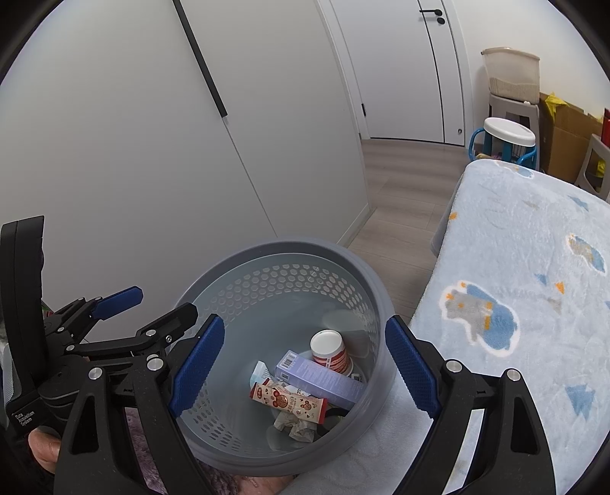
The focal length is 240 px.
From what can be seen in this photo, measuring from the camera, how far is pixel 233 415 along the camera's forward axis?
0.27 meters

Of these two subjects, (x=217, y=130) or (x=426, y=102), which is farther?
(x=426, y=102)

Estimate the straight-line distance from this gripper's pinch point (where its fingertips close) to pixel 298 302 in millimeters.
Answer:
231

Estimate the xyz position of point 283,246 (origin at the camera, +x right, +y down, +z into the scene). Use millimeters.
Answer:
(-27, -10, 295)

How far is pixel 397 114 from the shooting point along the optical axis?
4.672 feet

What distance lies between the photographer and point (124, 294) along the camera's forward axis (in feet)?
0.57

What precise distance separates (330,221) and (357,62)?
4.601 feet

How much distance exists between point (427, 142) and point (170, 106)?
1.74 meters

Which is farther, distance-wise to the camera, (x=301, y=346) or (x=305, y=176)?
(x=305, y=176)

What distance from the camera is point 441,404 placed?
0.175 feet

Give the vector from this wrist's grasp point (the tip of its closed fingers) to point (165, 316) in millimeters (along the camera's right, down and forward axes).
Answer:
(-95, 5, 3)

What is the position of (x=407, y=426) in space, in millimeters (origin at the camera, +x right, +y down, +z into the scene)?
(75, 126, 125)

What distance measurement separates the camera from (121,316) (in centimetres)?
34.4

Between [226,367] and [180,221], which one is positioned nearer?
[226,367]

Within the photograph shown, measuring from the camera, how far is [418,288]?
2.354 ft

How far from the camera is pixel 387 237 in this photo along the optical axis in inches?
36.17

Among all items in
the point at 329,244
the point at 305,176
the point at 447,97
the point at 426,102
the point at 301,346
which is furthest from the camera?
the point at 426,102

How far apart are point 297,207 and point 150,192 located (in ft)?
1.35

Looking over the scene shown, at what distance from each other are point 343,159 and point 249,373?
0.72 meters

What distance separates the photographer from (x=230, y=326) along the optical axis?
33.6cm

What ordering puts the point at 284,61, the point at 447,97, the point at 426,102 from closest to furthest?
the point at 284,61 → the point at 447,97 → the point at 426,102

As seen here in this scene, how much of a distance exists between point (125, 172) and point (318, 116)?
0.56 metres

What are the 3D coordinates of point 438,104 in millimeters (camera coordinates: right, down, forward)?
(911, -1032, 1168)

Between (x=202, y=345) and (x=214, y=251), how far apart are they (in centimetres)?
44.0

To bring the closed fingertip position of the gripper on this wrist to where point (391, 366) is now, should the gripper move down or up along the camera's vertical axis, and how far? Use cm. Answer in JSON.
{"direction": "down", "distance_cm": 4.5}

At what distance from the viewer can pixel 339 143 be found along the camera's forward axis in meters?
0.73

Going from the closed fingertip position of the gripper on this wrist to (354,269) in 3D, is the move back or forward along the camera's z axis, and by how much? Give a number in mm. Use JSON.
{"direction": "forward", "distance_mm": 99}
